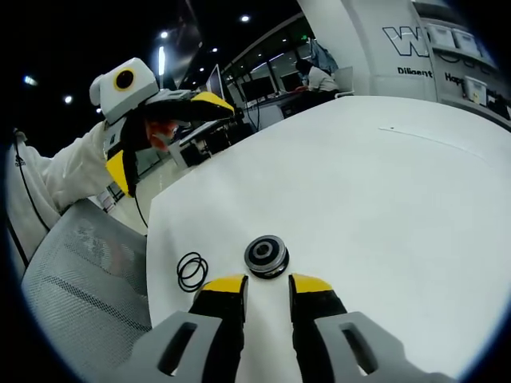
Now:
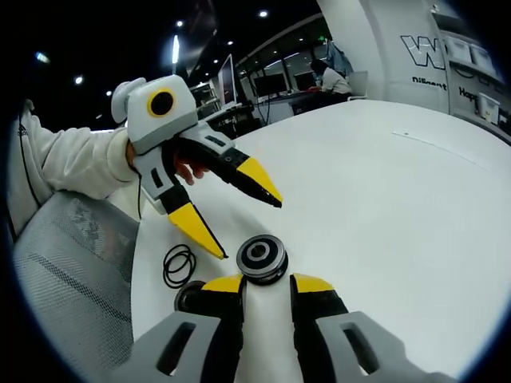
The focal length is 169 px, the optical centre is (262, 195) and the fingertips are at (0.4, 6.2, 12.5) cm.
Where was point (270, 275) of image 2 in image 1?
[274, 269]
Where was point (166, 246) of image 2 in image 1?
[178, 254]
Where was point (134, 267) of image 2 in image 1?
[147, 276]
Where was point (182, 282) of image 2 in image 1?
[197, 286]
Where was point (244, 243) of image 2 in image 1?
[250, 244]
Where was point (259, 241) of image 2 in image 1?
[263, 241]
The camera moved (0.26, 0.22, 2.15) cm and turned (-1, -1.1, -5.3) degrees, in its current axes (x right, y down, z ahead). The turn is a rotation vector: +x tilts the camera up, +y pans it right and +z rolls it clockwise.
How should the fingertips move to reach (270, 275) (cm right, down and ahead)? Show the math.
In image 1: (274, 269)
Lens distortion: small
Corrected for the turn = (274, 269) rotated by (1, 1.1, 5.3) degrees = (270, 267)
Shift in y = 267 - 275 = -8 px, too small to triangulate
Depth: about 11.8 cm
Right of the camera: about 0.6 cm
Down from the camera: about 6.0 cm
Offset = (right, down, depth) - fingertips = (0.6, 6.0, 11.8) - (0.4, 6.2, 12.5) = (0.2, -0.2, -0.7) cm
Between the fingers? yes
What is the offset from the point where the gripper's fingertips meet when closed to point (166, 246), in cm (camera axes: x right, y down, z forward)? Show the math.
In image 1: (178, 254)
Lens distortion: too large to triangulate
Depth: about 20.0 cm
Right of the camera: about -13.3 cm
Down from the camera: about 7.0 cm
Offset = (right, down, depth) - fingertips = (-13.3, 7.0, 20.0) - (0.4, 6.2, 12.5) = (-13.7, 0.8, 7.5) cm
Between the fingers? no
